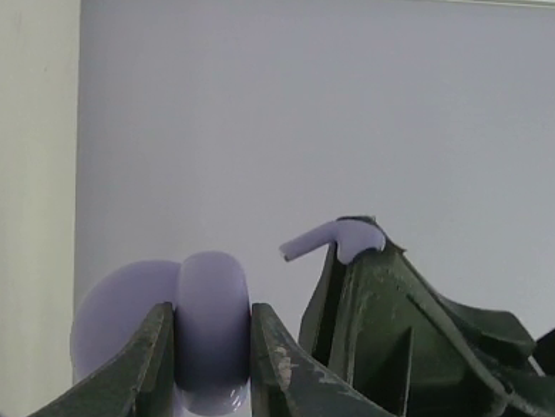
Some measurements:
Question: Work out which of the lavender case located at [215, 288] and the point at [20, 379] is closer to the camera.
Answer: The lavender case located at [215, 288]

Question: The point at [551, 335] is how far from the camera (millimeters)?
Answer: Around 272 millimetres

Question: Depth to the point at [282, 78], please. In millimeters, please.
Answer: Around 825 millimetres

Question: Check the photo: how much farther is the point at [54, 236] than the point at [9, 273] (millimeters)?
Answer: Around 167 millimetres

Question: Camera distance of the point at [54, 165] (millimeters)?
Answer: Around 572 millimetres

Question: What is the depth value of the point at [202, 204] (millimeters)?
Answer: Around 797 millimetres

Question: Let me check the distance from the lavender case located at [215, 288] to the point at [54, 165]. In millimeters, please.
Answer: Around 489 millimetres

